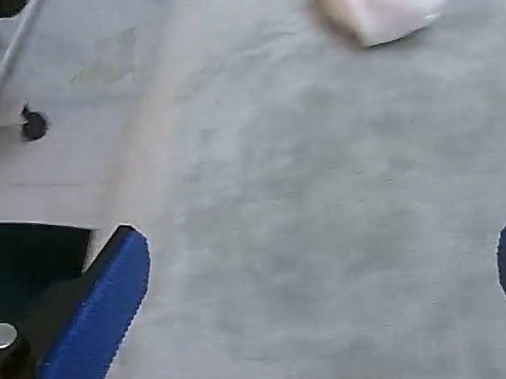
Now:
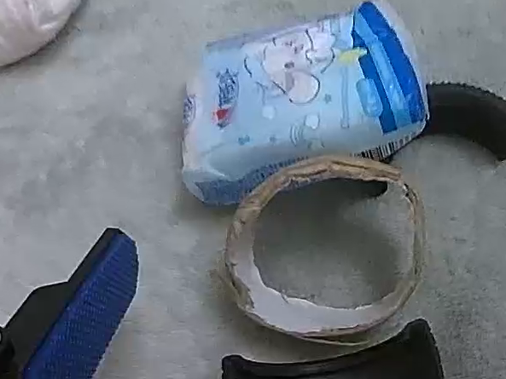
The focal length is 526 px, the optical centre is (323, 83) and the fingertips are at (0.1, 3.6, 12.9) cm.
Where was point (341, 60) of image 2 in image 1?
out of view
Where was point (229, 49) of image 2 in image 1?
out of view
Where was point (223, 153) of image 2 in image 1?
out of view
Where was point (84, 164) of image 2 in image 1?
[490, 123]
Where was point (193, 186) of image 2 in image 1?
out of view
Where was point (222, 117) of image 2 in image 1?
out of view
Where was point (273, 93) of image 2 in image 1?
out of view
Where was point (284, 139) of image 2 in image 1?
out of view
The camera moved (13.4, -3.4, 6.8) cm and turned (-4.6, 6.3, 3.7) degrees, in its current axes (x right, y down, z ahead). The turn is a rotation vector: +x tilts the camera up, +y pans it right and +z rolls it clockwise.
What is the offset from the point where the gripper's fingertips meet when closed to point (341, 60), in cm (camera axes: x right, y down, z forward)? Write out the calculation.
Match in image 1: out of view, so can't triangulate
Depth: about 15.2 cm
Right of the camera = (x - centre x) * depth / focal length = (341 - 323) * 15.2 / 526 = 0.5 cm
Down from the camera = (y - centre y) * depth / focal length = (60 - 83) * 15.2 / 526 = -0.7 cm
Offset = (right, down, depth) - fingertips = (0.5, -0.7, 15.2) - (0.1, 3.6, 12.9) = (0.4, -4.3, 2.3) cm
Between the fingers? no
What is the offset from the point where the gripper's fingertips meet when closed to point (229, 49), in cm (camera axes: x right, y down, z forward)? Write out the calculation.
Match in image 1: out of view, so can't triangulate
Depth: about 17.1 cm
Right of the camera = (x - centre x) * depth / focal length = (229 - 323) * 17.1 / 526 = -3.1 cm
Down from the camera = (y - centre y) * depth / focal length = (49 - 83) * 17.1 / 526 = -1.1 cm
Offset = (right, down, depth) - fingertips = (-3.1, -1.1, 17.1) - (0.1, 3.6, 12.9) = (-3.2, -4.7, 4.2) cm
Between the fingers? no
